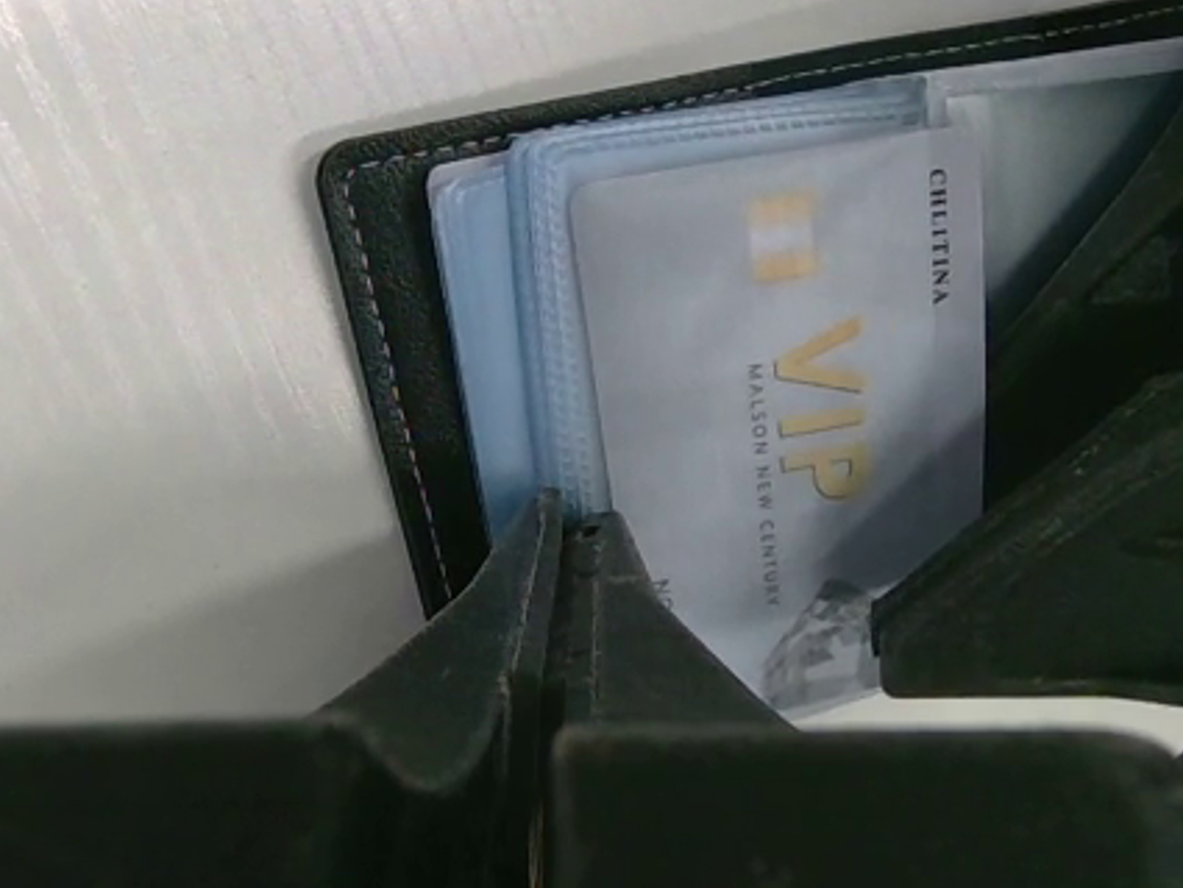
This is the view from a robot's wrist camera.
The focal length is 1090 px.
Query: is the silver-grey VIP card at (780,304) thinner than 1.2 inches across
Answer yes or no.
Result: no
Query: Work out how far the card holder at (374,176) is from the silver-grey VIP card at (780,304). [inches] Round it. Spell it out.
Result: two inches
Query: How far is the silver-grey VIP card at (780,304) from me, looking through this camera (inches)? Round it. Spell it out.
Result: six inches
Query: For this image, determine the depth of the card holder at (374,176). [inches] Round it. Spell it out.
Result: five inches
